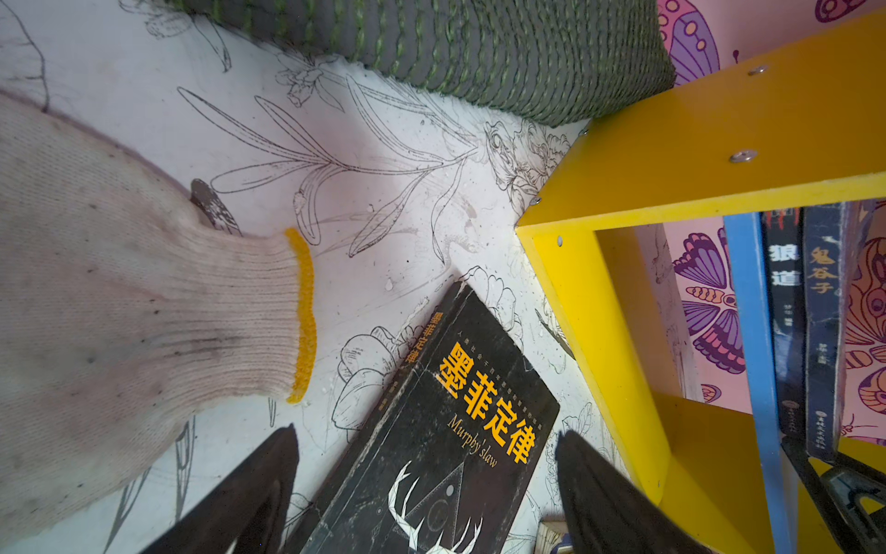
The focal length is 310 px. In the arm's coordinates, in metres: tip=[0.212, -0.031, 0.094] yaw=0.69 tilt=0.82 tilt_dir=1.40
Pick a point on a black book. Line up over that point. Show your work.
Black book: at (446, 432)
Spot straight below the gripper: (315, 378)
Offset right in the picture ≈ 0.078 m
Offset up in the picture ≈ -0.044 m
Picture right, in the arm's axes = (cos(yaw), sin(yaw)) = (cos(0.69), sin(0.69)) = (0.771, 0.637)
Picture up, in the arm's axes = (-sin(yaw), cos(yaw)) = (-0.637, 0.771)
Move = offset right * picture right + offset up * picture up = 0.078 * (0.771, 0.637) + (-0.044) * (-0.637, 0.771) = (0.088, 0.016) m
Goal = tip + move = (0.212, -0.031) + (0.088, 0.016) = (0.300, -0.015) m
Length of the move = sqrt(0.088^2 + 0.016^2) = 0.089 m
Already lined up (within 0.02 m)? 0.089 >= 0.02, so no
